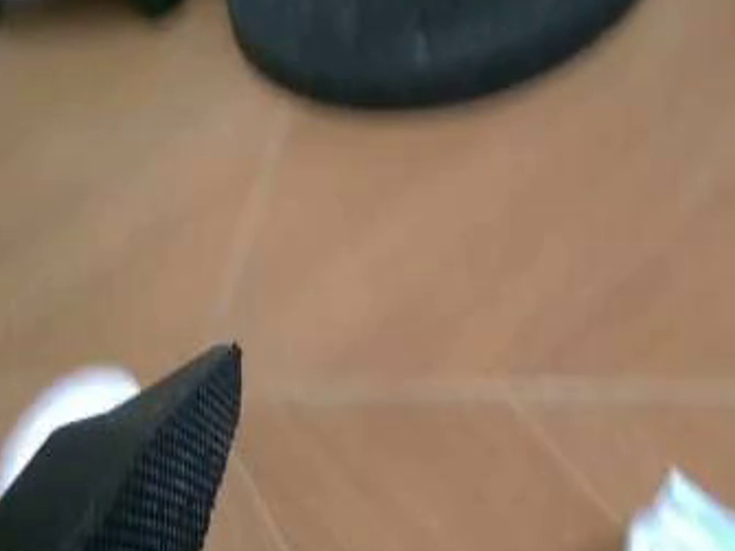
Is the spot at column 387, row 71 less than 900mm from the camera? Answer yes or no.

Yes

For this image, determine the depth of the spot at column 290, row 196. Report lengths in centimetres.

56.4cm

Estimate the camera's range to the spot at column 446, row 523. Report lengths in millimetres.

384mm

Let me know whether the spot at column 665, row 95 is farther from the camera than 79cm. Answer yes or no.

No

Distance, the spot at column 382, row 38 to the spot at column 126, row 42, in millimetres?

294mm

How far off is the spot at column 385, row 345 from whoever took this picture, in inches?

18.2in

